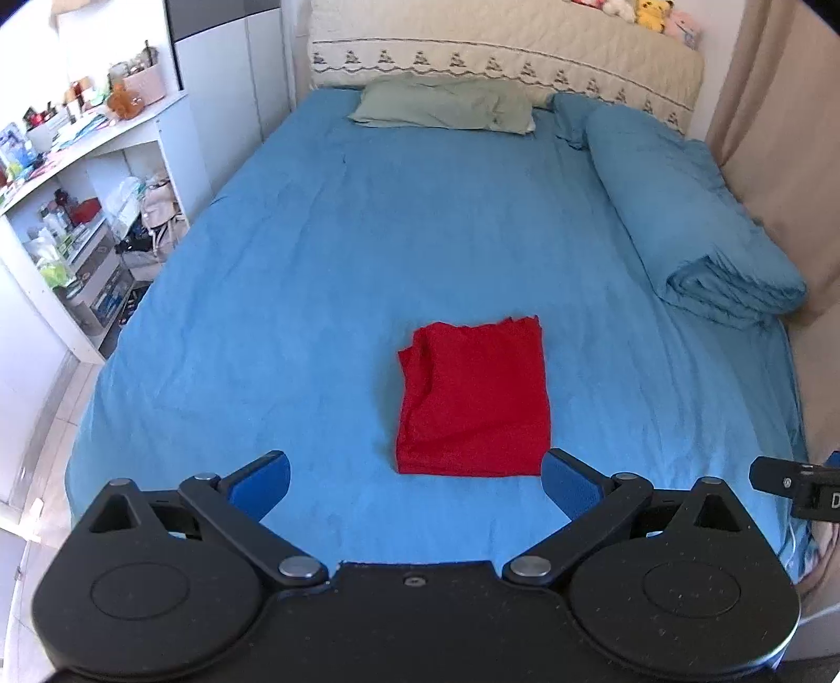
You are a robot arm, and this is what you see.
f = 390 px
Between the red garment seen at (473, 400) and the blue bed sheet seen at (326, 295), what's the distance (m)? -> 0.357 m
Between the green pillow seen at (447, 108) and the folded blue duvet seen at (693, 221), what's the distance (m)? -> 0.948 m
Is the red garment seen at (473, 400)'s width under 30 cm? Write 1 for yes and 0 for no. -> 1
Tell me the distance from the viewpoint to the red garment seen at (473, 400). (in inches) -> 22.7 in
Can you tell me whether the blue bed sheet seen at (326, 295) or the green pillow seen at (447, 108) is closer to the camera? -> the blue bed sheet
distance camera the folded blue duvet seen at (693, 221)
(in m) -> 0.671 m
